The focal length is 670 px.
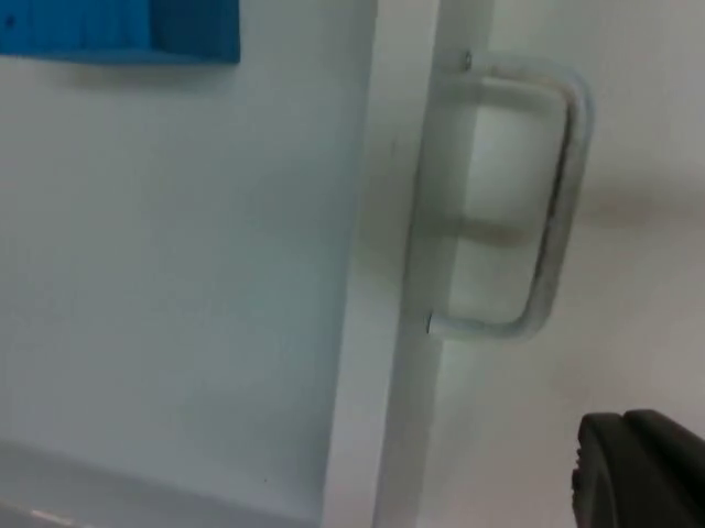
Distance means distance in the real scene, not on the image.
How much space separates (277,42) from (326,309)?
0.279 feet

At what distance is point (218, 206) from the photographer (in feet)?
0.751

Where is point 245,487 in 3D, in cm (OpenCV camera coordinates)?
(-4.1, 7.7, 24.6)

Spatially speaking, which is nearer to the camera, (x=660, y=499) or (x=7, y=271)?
(x=660, y=499)

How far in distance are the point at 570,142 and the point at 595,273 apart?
3.6 cm

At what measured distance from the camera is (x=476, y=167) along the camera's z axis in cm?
19.4

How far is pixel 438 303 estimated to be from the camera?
7.69 inches

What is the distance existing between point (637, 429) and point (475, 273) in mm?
93

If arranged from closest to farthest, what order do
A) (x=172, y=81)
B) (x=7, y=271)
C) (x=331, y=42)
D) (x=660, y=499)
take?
1. (x=660, y=499)
2. (x=331, y=42)
3. (x=172, y=81)
4. (x=7, y=271)

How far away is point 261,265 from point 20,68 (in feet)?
0.401

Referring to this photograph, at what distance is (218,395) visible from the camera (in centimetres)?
24.4

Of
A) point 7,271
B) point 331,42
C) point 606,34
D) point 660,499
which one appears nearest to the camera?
point 660,499

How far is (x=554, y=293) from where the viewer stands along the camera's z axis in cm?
19.0

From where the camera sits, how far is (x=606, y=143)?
0.592 feet

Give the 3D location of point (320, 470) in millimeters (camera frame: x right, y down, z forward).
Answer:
(-13, 67, 232)

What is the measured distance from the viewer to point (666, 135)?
6.85 inches

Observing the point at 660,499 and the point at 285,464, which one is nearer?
the point at 660,499

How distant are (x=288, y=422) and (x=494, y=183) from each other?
10.8 centimetres

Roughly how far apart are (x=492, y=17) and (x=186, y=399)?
6.55 inches

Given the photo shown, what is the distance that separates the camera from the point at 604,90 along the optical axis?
0.178 m

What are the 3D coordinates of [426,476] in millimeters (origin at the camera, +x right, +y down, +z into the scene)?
(22, 65, 218)

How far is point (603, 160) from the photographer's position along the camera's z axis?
0.595 ft

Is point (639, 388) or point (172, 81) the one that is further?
point (172, 81)
